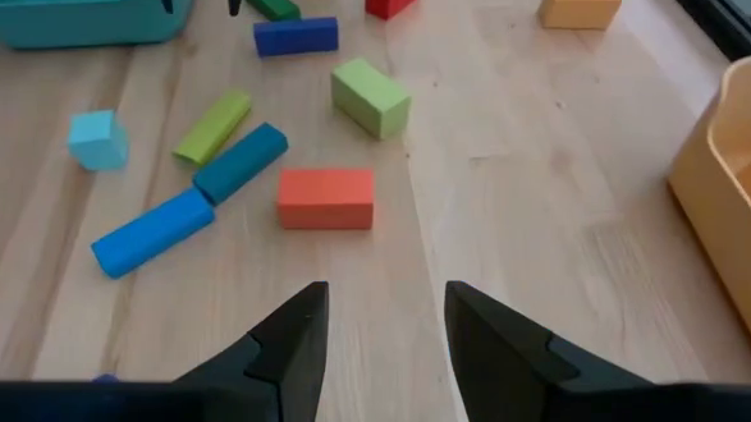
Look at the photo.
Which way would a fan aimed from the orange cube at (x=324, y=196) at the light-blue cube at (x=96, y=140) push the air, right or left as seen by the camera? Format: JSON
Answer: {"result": "left"}
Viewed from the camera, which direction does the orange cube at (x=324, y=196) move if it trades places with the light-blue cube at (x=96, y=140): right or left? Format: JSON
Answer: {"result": "left"}
